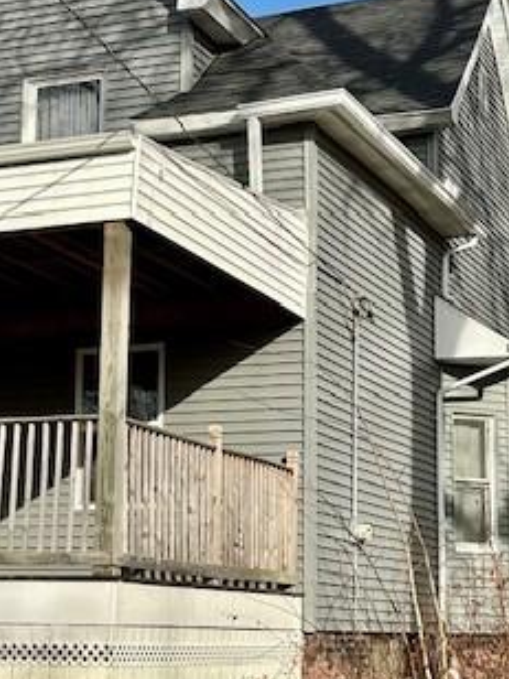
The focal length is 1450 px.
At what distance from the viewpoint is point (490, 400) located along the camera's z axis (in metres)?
16.7

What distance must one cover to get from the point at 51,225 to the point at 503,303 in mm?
10159

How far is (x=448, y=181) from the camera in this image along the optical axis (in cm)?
1616

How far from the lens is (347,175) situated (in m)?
14.2

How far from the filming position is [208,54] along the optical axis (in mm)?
15581

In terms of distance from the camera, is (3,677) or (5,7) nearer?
(3,677)

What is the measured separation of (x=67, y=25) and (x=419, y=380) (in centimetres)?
540

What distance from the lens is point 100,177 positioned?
32.6 feet

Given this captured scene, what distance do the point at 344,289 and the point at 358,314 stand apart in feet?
1.20

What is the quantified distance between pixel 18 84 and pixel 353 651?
273 inches

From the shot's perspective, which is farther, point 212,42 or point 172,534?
point 212,42

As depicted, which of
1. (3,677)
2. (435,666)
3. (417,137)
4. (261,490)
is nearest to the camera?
(435,666)

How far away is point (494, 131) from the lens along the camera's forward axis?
1875 centimetres

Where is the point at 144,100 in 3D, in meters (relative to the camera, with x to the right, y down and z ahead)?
(-1.14, -2.48, 14.93)

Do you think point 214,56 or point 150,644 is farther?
point 214,56

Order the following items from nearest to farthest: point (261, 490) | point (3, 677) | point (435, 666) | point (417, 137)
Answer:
point (435, 666) < point (3, 677) < point (261, 490) < point (417, 137)

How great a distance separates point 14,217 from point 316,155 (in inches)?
162

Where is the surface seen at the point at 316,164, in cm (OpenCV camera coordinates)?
(57, -163, 1342)

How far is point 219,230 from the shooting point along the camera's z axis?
11.3 m

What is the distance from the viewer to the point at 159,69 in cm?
1504

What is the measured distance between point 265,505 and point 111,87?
209 inches

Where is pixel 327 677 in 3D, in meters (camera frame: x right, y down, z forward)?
(0.64, 2.96, 12.79)

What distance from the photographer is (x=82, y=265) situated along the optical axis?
11.8 m
